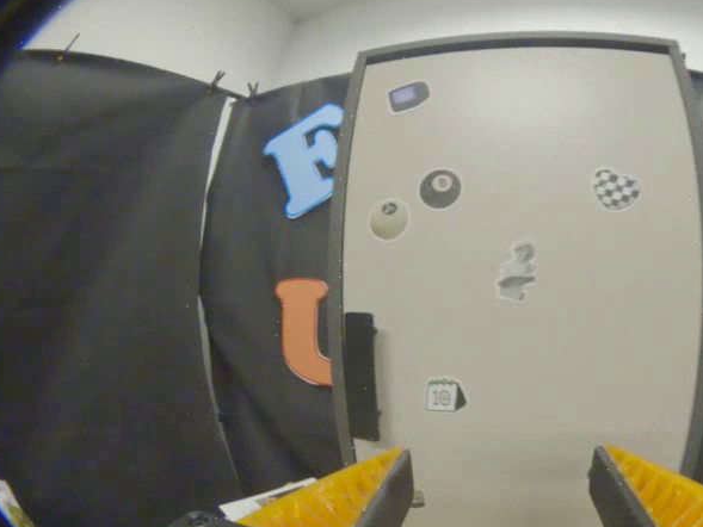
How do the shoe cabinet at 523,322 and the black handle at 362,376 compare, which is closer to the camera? The shoe cabinet
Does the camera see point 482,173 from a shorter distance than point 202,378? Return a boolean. True
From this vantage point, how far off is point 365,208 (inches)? 18.8 inches
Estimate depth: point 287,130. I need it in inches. 47.2 inches
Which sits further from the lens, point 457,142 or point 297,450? Point 297,450
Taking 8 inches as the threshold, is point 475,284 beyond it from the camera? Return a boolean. True
